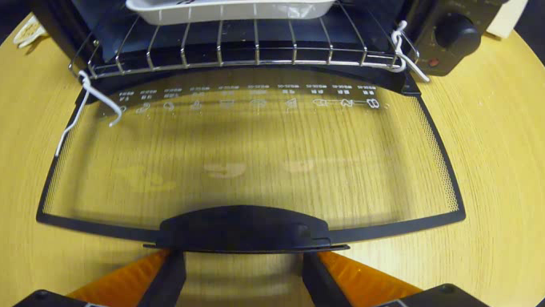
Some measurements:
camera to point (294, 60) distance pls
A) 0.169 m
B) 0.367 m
A) 0.169 m

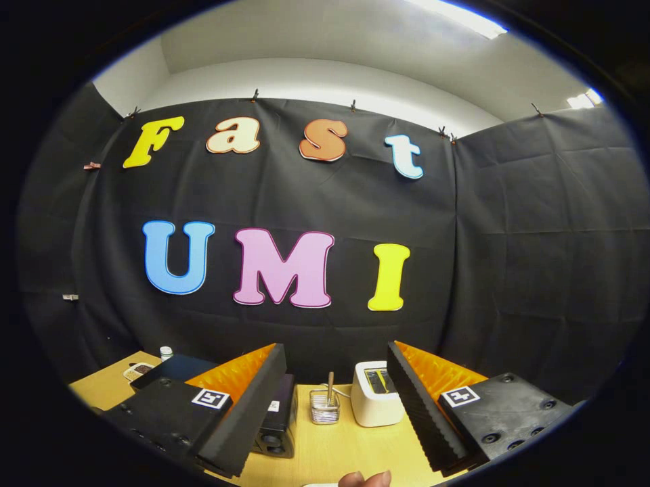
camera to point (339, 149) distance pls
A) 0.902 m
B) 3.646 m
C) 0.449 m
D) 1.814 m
A) 0.902 m

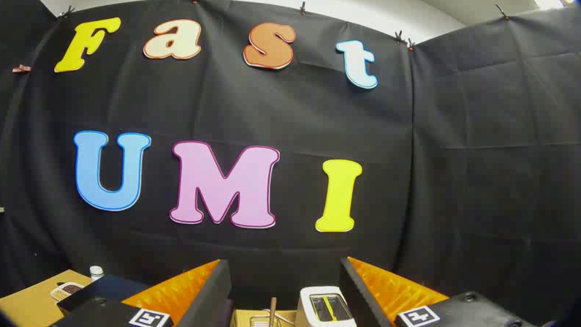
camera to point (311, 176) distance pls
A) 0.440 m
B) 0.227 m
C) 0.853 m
C) 0.853 m

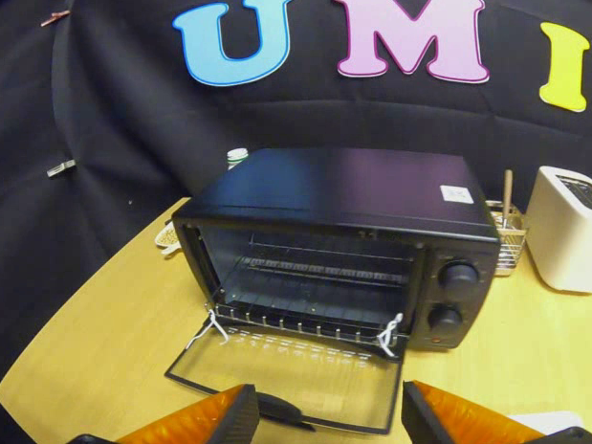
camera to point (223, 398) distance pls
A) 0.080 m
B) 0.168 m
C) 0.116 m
C) 0.116 m

